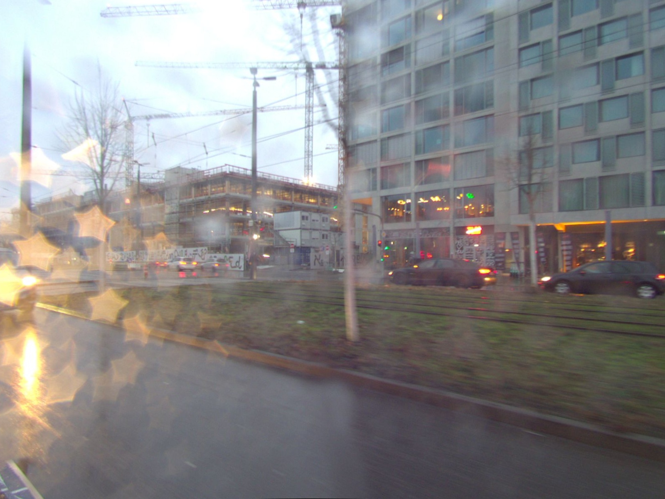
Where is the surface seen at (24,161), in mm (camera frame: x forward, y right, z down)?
(16308, -12534, -3494)

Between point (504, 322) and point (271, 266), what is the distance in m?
55.9

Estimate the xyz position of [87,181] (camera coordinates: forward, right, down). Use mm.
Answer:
(13443, -8160, -2185)

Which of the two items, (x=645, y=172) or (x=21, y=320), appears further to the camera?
(x=645, y=172)

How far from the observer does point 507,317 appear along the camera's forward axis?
351 inches

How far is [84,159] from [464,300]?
1292 cm

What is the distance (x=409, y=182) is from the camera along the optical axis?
144ft

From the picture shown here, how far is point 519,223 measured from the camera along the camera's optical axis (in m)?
35.1

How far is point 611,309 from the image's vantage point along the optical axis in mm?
10641

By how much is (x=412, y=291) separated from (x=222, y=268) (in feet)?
109

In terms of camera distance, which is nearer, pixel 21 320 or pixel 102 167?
pixel 21 320

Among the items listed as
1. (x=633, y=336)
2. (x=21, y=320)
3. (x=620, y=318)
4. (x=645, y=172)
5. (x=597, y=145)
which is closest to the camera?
(x=633, y=336)

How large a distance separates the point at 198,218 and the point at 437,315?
74364mm

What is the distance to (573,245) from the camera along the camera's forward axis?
26.5 metres

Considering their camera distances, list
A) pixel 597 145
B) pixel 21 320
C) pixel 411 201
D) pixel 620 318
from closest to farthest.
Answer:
pixel 620 318 < pixel 21 320 < pixel 597 145 < pixel 411 201

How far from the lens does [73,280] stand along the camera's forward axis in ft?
72.5

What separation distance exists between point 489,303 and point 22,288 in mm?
12840

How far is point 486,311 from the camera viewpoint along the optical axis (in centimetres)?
1037

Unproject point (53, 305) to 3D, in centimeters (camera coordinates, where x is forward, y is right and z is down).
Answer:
(1187, -822, 159)

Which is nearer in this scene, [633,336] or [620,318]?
[633,336]

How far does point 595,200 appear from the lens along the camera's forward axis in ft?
105

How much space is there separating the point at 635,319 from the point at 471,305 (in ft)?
11.6

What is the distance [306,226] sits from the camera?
217 feet
